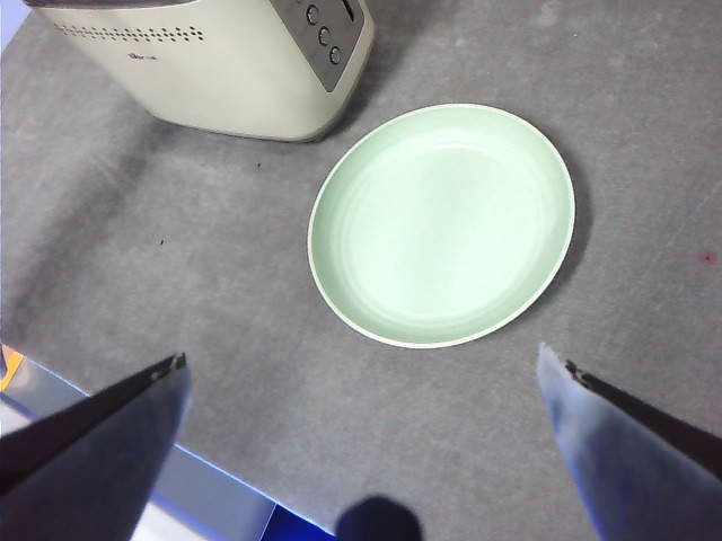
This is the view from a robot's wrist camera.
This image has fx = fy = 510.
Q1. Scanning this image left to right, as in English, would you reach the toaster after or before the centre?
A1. Before

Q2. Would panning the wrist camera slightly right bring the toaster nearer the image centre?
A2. No

